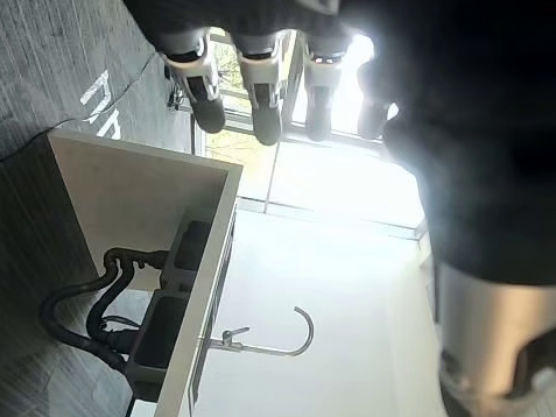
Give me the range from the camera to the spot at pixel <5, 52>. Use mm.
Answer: 1091
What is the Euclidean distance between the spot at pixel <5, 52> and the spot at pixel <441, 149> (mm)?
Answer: 1342
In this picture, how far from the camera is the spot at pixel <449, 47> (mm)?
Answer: 66
